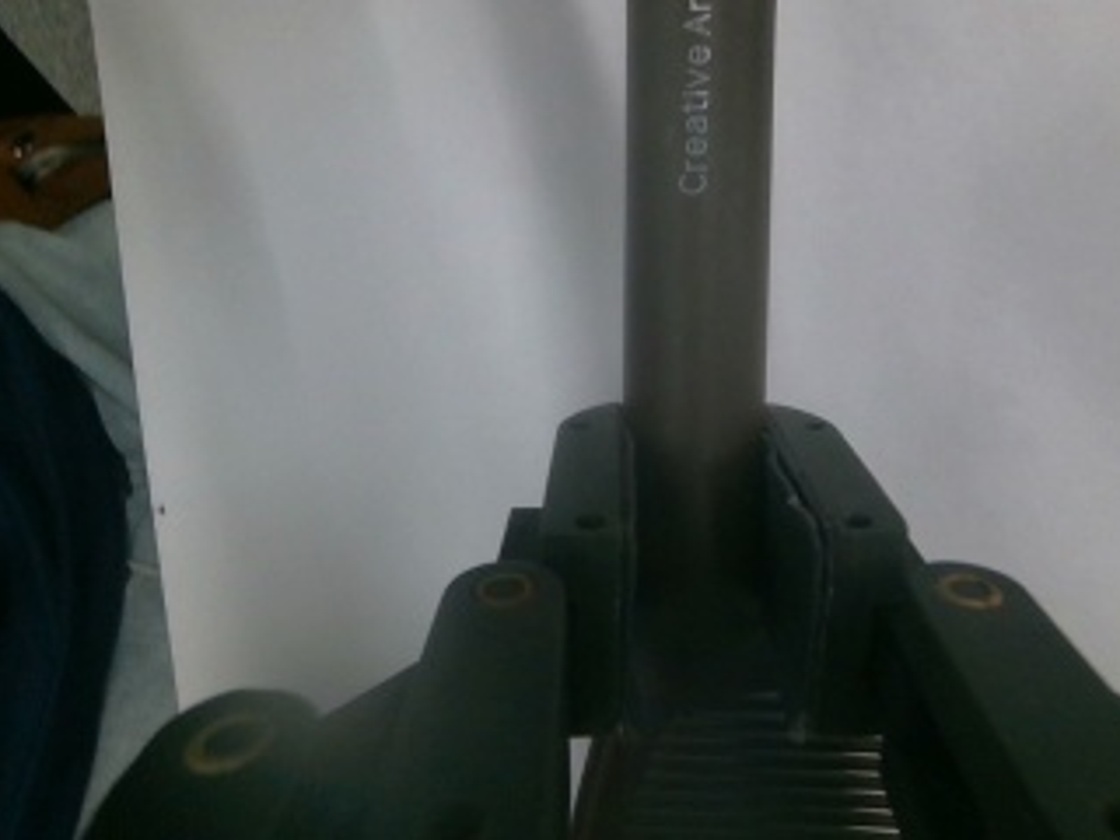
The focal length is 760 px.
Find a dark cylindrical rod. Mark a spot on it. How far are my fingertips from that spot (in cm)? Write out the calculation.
Where the fingertips would meet: at (681, 462), depth ≈ 11.2 cm
Dark cylindrical rod: at (698, 40), depth ≈ 7.4 cm
Forward = object depth - fingertip depth = 7.4 - 11.2 = -3.8 cm
Right of the fingertips ≈ -0.1 cm
Down from the fingertips ≈ -4.3 cm
Distance = √(forward² + right² + down²) = √((-3.8)² + (-0.1)² + (-4.3)²) = 5.7 cm
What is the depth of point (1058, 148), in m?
0.17
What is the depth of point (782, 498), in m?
0.08
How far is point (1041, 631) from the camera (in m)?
0.06
